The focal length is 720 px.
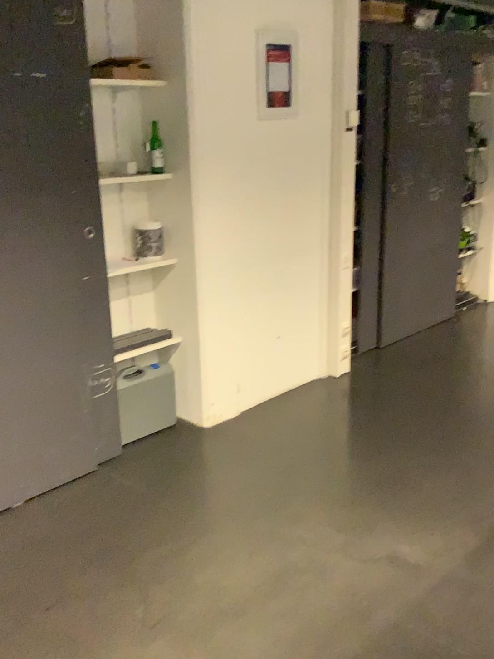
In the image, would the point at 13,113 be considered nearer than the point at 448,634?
No

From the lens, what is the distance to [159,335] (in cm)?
362

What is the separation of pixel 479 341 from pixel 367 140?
157cm

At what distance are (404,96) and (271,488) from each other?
9.08ft

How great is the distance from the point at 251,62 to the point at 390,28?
1237 millimetres

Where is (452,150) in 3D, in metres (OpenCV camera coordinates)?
(1.41, -1.23, 4.97)

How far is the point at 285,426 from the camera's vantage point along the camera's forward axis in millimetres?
3652

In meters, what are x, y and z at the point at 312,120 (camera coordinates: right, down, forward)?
(0.35, -1.13, 3.90)

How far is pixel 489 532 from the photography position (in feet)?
8.79

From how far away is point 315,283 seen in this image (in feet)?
13.7

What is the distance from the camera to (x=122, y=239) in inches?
131

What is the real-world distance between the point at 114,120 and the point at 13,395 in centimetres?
134

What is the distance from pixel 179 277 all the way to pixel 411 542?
1.70 m

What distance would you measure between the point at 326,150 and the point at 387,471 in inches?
71.4

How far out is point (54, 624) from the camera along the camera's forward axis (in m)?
2.24

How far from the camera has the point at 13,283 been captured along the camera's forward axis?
2.78 m

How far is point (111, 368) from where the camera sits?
327 centimetres

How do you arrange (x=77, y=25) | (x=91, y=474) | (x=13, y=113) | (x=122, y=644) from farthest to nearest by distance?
(x=91, y=474)
(x=77, y=25)
(x=13, y=113)
(x=122, y=644)

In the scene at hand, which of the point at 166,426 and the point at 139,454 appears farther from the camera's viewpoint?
the point at 166,426

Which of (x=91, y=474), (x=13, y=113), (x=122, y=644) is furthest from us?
(x=91, y=474)

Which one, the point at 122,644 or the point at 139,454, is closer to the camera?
the point at 122,644

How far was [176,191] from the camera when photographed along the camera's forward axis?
3.48 meters

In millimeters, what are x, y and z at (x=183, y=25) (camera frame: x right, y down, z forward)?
(-281, -1341, 3202)
